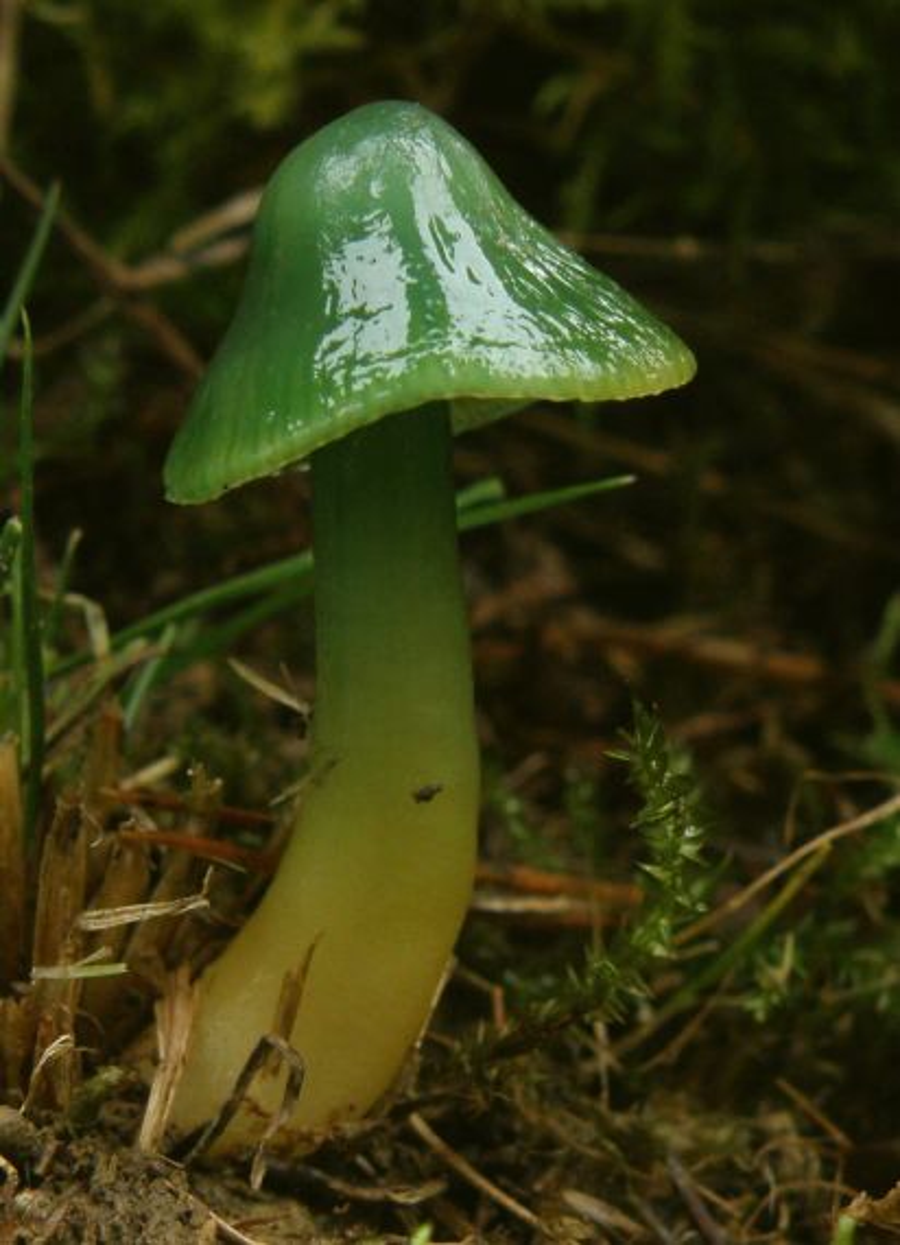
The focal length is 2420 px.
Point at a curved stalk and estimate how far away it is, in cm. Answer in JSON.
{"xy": [365, 800], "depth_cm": 11.9}
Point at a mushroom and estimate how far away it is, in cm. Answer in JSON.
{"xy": [394, 680], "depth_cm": 11.8}
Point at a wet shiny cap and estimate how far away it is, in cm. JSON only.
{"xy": [403, 304], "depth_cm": 10.9}
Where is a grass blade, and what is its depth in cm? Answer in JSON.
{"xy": [29, 606], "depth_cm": 11.8}
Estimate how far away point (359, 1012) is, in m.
0.12
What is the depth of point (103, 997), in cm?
12.1
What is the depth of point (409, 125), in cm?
11.4
